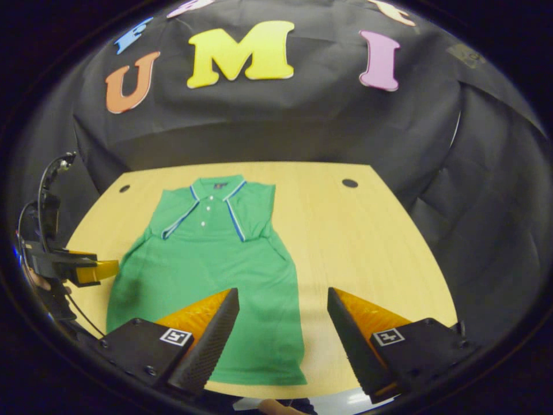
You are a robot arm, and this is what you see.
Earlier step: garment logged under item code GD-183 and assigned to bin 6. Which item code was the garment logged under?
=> The garment was logged under item code GD-183.
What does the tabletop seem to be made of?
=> Light wood or wood laminate
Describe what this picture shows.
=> A green short-sleeved polo shirt lies spread out on a light wooden table, with open gripper jaws in front and colorful letters on a black backdrop behind.
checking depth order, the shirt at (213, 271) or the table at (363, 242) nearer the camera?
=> That's the shirt.
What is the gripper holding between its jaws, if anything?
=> Nothing, the jaws are open
